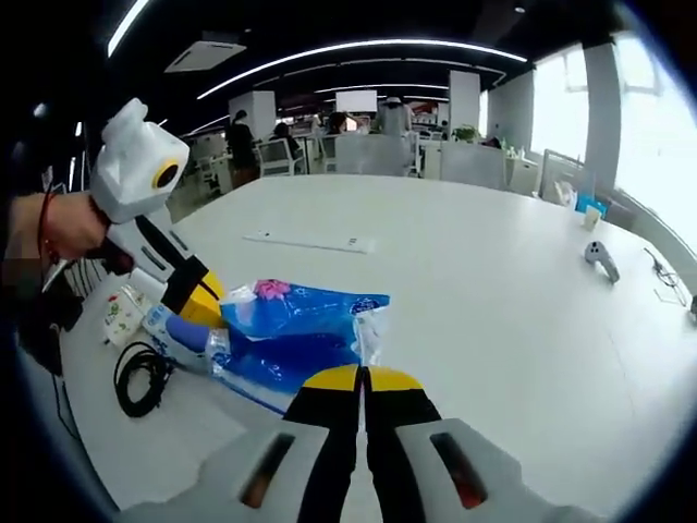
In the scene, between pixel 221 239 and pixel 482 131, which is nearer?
pixel 221 239

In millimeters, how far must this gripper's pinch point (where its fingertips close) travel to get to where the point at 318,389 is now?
52

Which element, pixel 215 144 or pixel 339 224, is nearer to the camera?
pixel 339 224

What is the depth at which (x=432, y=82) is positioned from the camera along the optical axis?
4.008 m

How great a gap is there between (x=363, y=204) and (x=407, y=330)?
43.1cm

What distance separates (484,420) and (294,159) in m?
3.154

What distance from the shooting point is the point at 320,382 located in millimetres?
89

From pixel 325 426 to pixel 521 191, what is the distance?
3.176 metres

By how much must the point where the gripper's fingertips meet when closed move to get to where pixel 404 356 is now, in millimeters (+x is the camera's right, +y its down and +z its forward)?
(39, 43, 102)

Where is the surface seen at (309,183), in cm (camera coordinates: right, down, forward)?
(-18.8, -32.1, 84.9)

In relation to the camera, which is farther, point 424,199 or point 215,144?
point 215,144

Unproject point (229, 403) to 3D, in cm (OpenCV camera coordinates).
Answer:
(-13.2, 14.3, 17.8)

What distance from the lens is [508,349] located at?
21.8 cm

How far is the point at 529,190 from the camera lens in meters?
2.208

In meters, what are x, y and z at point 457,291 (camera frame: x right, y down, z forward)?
(0.145, 0.038, 0.311)

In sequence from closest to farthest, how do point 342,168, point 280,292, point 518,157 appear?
point 280,292 → point 342,168 → point 518,157

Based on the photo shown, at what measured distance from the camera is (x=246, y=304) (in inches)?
7.07

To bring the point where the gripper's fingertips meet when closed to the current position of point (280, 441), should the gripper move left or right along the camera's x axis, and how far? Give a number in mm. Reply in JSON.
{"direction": "left", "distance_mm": 35}

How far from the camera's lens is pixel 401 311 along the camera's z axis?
0.288 metres

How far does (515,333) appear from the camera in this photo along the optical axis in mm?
234

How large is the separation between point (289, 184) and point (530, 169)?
286.8 centimetres

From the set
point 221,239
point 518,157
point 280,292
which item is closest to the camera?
point 280,292

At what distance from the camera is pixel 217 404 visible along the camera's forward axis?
0.572 feet

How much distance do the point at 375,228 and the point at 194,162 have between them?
5.858 m

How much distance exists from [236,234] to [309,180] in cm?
49.5

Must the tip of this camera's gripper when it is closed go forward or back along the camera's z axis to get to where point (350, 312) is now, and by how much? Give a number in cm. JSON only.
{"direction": "forward", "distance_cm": 3.9}

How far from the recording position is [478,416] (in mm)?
160
